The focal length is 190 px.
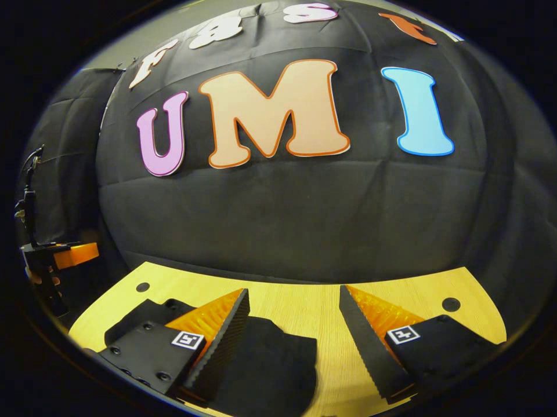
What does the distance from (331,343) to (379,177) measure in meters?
0.409

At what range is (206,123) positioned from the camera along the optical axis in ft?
1.484

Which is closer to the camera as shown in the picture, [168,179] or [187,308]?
[187,308]

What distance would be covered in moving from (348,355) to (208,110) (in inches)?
27.50

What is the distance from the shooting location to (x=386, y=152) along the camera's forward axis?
14.55 inches

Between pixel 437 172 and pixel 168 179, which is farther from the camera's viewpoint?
pixel 168 179

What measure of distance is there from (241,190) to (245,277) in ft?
0.995

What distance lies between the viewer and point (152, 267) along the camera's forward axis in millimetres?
579

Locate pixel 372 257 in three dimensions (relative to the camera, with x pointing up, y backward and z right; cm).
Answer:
(-14.3, -45.1, 25.2)

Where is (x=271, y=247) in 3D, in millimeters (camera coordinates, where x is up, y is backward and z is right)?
(-121, -519, -19)

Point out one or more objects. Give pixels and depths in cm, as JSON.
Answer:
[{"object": "garment", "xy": [264, 365], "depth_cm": 21.1}]

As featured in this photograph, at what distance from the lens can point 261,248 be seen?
1.734ft

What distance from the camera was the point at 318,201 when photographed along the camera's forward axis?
17.65 inches

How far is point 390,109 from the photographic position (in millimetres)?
333

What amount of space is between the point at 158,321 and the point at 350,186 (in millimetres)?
567

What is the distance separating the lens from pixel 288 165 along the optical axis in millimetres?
440

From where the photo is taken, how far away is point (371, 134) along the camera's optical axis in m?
0.368
